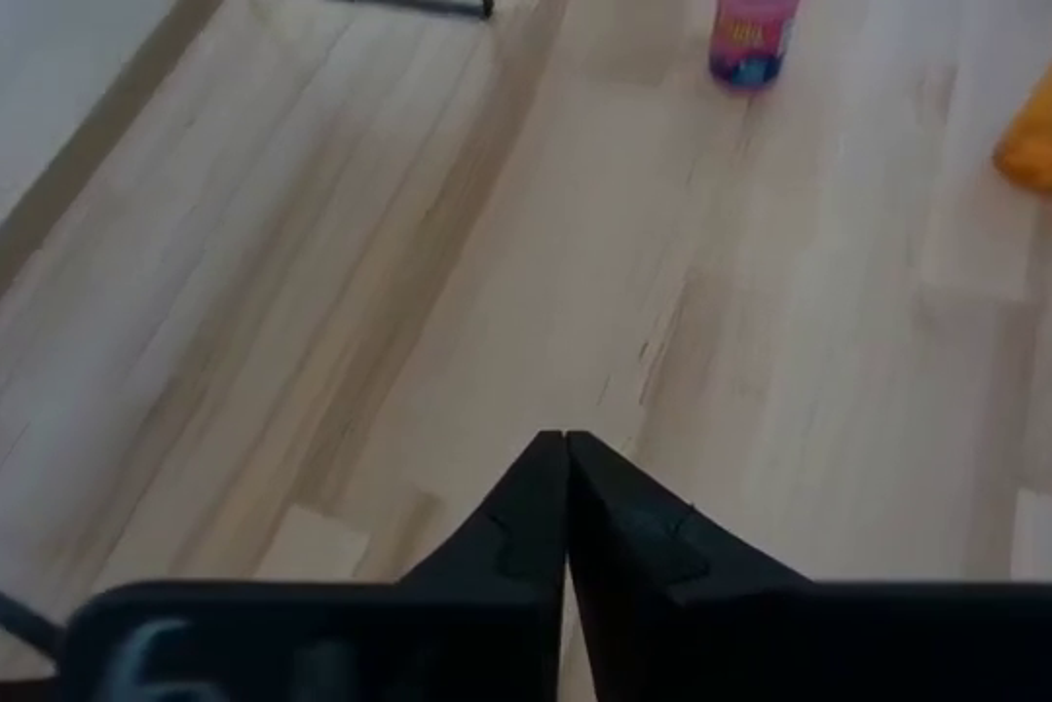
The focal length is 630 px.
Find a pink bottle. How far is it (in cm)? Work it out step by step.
Pixel: (751, 36)
Endpoints: (712, 35), (785, 47)
Size in the image = sqrt((785 - 712)^2 + (47 - 35)^2) = 74 px
Physical size: about 3.6 cm
Distance = focal length * physical size / size in the image = 630 * 3.6 / 74 = 30.6 cm
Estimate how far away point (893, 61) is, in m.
0.32
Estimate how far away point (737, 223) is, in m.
0.30
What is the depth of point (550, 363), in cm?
28.6
